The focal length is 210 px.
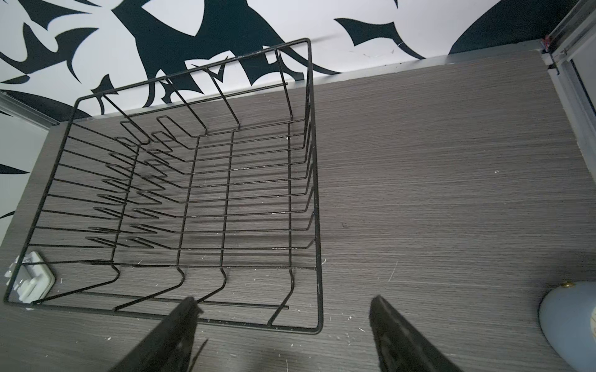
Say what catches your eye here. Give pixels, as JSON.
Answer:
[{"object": "pale-blue round clock", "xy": [567, 321]}]

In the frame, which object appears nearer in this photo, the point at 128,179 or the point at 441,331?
the point at 441,331

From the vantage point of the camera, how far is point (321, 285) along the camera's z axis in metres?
0.194

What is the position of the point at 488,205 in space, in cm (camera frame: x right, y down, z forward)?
(27.3, 2.2, 27.8)

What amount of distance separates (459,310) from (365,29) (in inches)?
16.15

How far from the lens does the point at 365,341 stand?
266mm

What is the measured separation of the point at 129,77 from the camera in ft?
1.558

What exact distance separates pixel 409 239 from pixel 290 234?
0.169 meters

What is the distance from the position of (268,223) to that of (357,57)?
1.107 ft

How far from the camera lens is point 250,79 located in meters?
0.460

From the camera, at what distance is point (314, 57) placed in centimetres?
40.5

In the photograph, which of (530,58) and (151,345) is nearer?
(151,345)

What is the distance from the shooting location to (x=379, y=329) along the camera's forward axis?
0.086m

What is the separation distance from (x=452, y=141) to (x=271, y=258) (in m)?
0.325

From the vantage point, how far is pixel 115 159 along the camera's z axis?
0.495 metres

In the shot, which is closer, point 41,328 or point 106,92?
point 106,92

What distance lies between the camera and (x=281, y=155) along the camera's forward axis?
381 millimetres

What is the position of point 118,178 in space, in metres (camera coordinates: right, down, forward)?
(-0.377, -0.021, 0.473)
